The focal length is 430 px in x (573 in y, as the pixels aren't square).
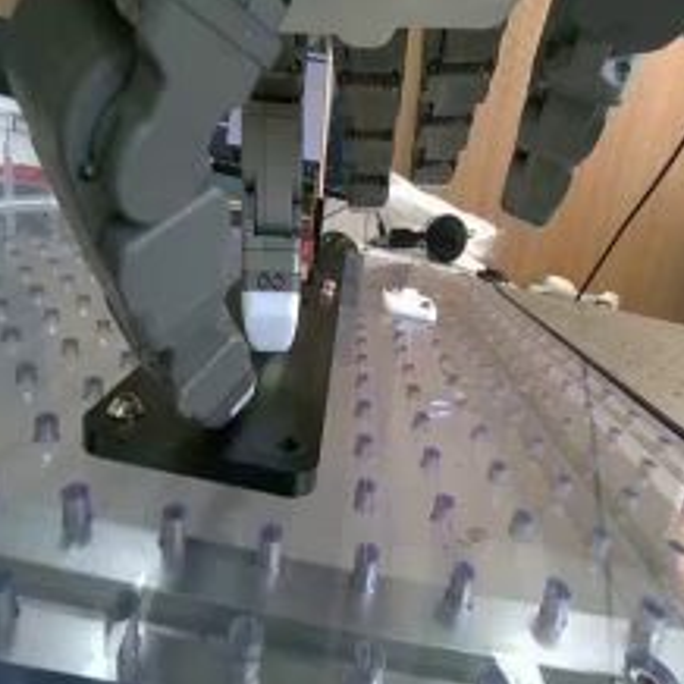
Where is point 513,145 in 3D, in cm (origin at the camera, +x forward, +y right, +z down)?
(257.3, 103.4, -89.4)

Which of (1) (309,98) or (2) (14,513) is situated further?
(1) (309,98)

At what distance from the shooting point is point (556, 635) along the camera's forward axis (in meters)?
0.099

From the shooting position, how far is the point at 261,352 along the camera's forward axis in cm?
15.7

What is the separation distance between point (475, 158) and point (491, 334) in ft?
8.250

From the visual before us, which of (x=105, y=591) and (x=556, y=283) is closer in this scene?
(x=105, y=591)

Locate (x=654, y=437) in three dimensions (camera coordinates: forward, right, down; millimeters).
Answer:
(209, 154, 36)

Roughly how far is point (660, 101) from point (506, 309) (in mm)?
3042

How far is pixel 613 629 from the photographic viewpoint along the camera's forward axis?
0.340ft

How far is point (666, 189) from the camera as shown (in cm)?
269.0

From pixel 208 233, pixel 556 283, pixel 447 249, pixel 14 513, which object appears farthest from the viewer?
pixel 556 283

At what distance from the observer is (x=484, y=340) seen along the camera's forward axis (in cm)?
30.2

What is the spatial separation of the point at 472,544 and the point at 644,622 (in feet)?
0.142

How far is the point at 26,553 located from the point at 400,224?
1197 millimetres

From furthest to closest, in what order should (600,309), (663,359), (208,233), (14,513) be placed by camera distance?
(600,309), (663,359), (14,513), (208,233)

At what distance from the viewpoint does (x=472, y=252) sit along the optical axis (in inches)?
49.26

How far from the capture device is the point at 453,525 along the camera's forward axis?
4.94 inches

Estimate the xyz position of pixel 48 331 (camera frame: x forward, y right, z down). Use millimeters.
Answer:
(186, -127, -4)

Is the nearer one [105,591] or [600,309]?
[105,591]

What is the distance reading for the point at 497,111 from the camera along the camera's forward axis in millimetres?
2530

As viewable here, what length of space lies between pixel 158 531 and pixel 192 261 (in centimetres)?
5.6

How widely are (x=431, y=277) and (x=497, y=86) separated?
243.4 cm

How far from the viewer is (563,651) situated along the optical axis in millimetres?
96
